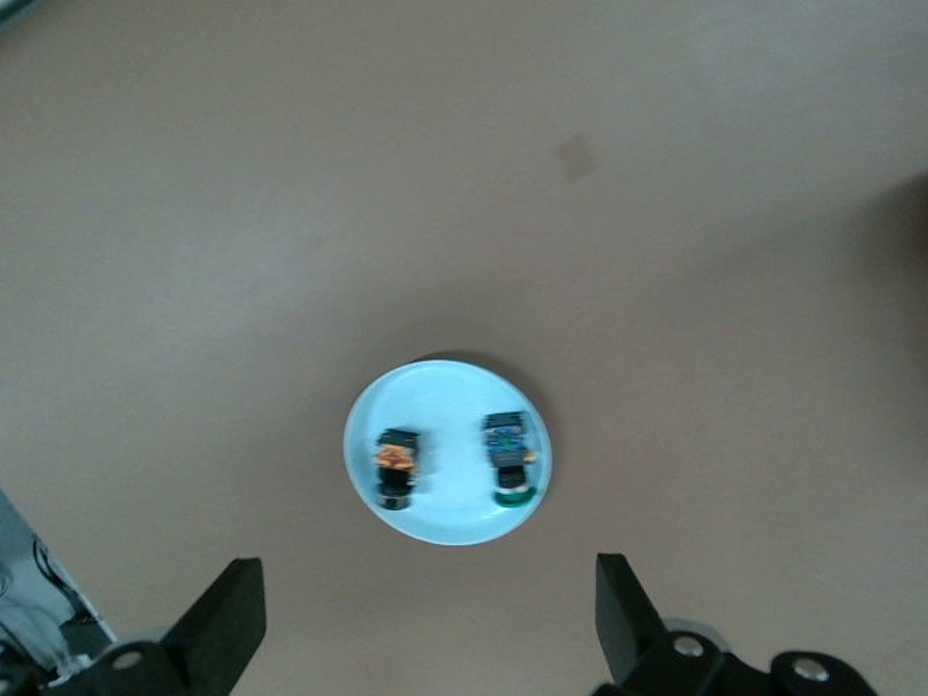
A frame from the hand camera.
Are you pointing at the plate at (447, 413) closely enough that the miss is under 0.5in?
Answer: no
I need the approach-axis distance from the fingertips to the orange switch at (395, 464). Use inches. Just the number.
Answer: 13.0
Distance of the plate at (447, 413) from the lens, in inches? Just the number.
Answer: 19.9
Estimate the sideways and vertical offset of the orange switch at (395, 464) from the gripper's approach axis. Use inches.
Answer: 2.2 to the left, 2.5 down
